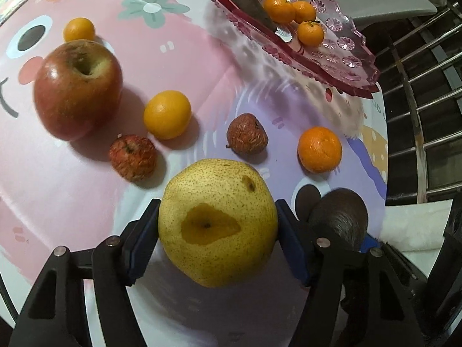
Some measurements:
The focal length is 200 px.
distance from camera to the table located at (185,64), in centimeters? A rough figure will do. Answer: around 16 cm
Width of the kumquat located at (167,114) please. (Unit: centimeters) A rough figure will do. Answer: around 3 cm
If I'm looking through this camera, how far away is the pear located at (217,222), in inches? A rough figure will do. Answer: around 3 in
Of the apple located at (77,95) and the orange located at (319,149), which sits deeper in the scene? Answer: the orange
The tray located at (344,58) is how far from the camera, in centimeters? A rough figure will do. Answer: around 21 cm
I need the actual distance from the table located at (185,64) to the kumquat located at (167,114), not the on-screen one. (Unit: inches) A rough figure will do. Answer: around 3 in
